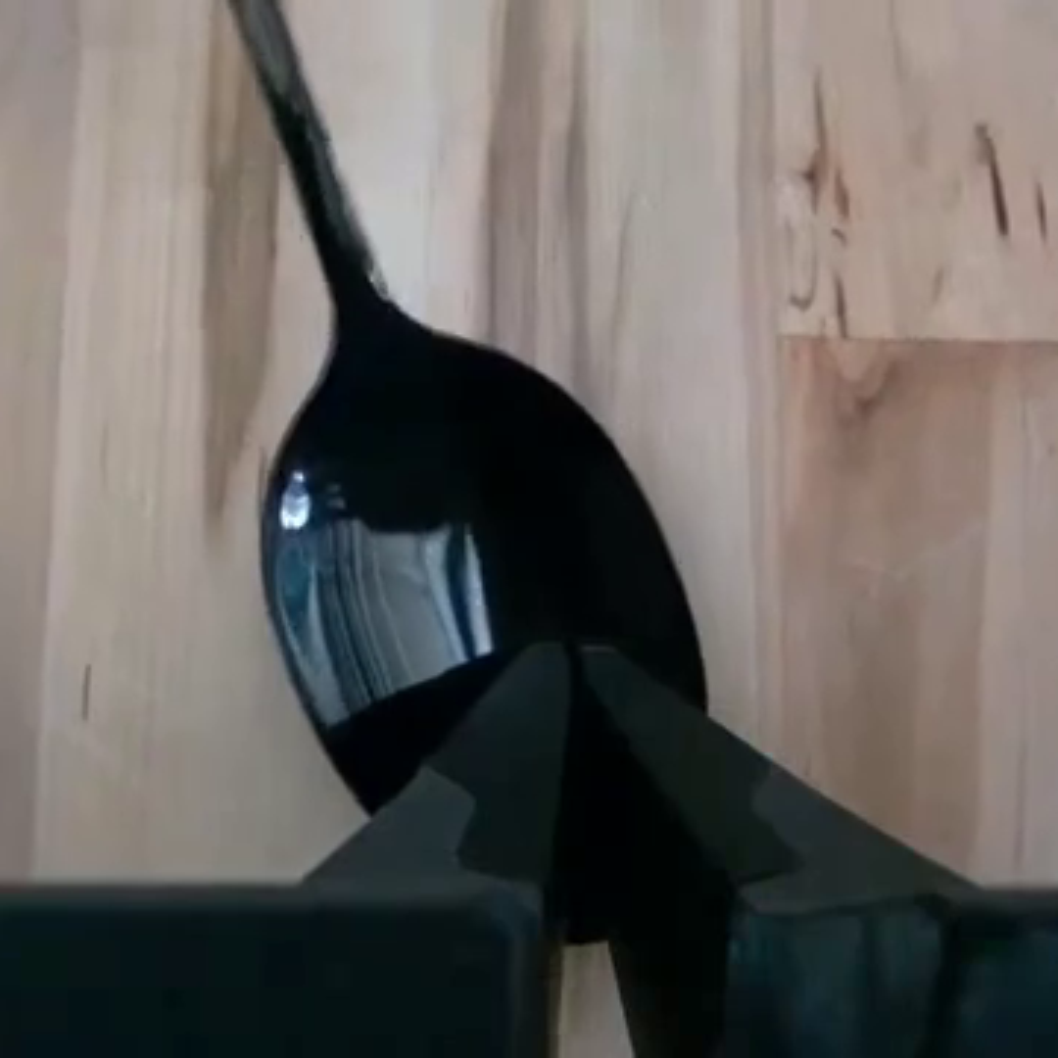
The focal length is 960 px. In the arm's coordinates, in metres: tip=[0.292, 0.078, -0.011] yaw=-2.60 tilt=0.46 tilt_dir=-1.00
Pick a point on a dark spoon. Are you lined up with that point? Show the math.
Dark spoon: at (445, 574)
Where the gripper would land: (578, 684)
Gap right in the image ≈ -0.016 m
Gap up in the image ≈ 0.013 m
Image right, in the arm's axes = (cos(yaw), sin(yaw)) = (cos(-2.60), sin(-2.60)) = (-0.857, -0.516)
Image up, in the arm's axes = (-sin(yaw), cos(yaw)) = (0.516, -0.857)
Move = gap right × image right + gap up × image up = -0.016 × (-0.857, -0.516) + 0.013 × (0.516, -0.857) = (0.020, -0.003) m
Goal = tip + move = (0.292, 0.078) + (0.020, -0.003) = (0.312, 0.075) m
Length of the move = √(0.020² + (-0.003)²) = 0.02022 m
Lined up (within 0.02 m)? 0.02022 ≥ 0.02, so no
